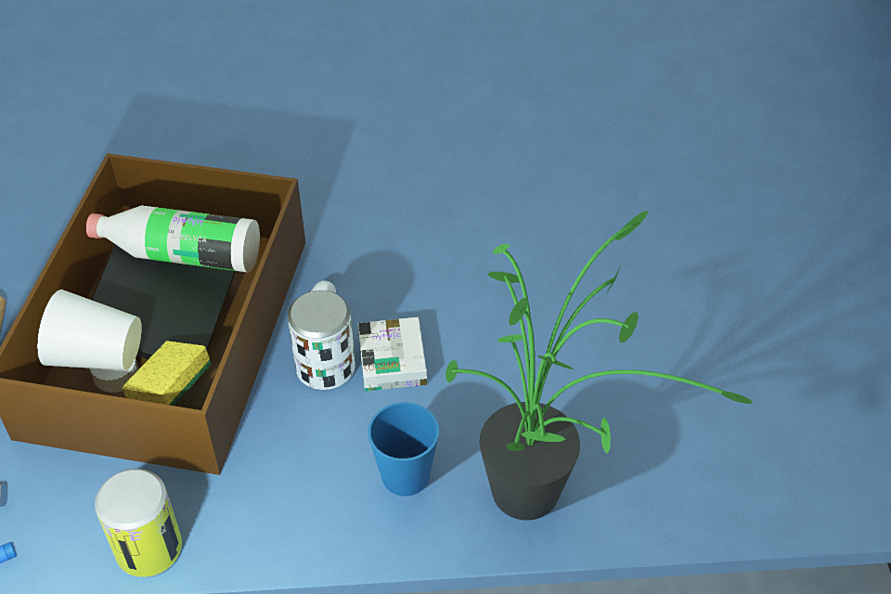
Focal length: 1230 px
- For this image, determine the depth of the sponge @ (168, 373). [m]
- 1.43 meters
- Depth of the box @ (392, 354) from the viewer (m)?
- 1.52 meters
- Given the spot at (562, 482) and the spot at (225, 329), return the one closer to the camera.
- the spot at (562, 482)
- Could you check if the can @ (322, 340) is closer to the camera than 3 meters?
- yep
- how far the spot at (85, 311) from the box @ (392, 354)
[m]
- 0.37 meters
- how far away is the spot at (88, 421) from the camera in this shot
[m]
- 1.40 meters
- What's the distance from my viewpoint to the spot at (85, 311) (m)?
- 1.42 meters
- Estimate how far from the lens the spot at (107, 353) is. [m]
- 1.42 meters
